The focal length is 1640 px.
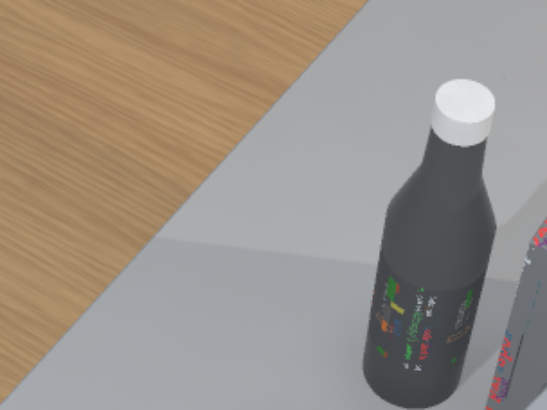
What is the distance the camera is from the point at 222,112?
2.04 metres

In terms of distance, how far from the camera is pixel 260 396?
3.173 ft

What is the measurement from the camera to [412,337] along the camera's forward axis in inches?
35.94

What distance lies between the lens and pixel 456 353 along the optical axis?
0.93m
